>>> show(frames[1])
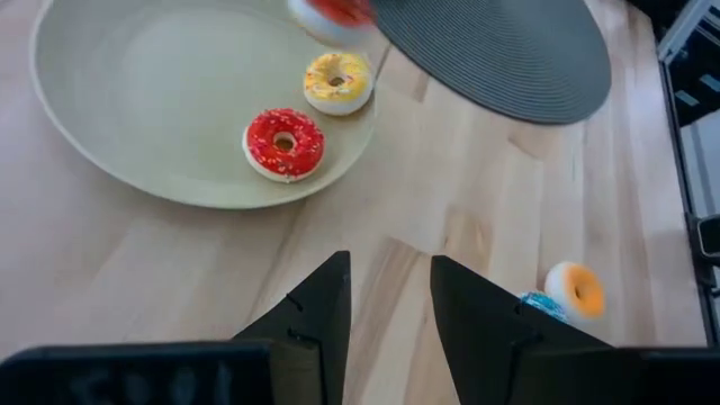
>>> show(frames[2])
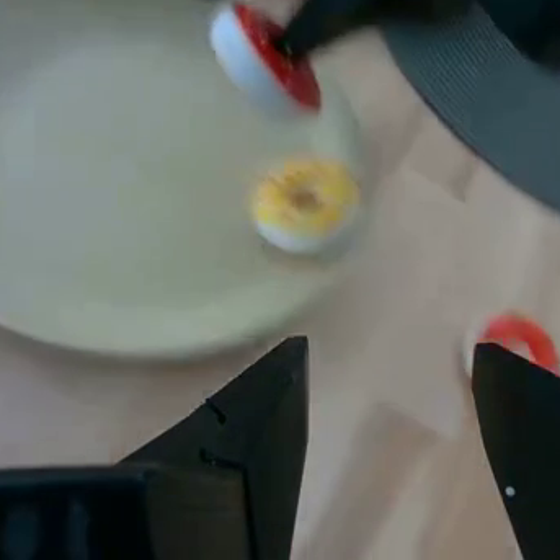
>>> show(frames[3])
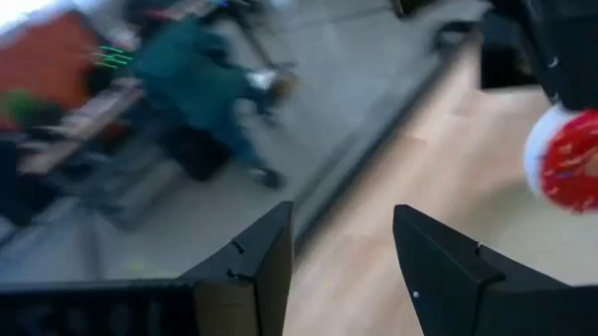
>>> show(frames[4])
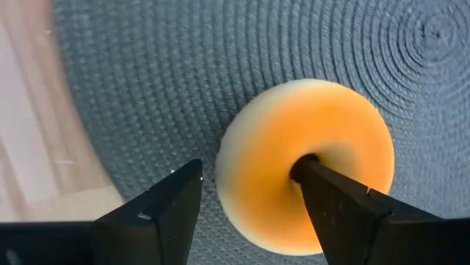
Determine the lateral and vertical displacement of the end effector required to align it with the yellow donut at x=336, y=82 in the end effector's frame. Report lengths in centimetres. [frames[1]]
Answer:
left by 3.0 / up by 5.0
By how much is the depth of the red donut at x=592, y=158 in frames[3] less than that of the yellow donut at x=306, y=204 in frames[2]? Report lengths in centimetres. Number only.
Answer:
13.8
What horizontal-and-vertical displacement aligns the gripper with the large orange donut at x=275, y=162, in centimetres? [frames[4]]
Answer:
right by 0.7 / up by 1.0
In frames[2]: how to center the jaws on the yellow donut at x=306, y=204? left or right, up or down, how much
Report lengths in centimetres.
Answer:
left by 3.1 / up by 0.3
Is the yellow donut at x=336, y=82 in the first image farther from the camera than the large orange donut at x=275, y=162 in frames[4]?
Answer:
Yes
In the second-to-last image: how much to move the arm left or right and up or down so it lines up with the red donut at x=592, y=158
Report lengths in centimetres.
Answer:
right by 7.5 / up by 2.3
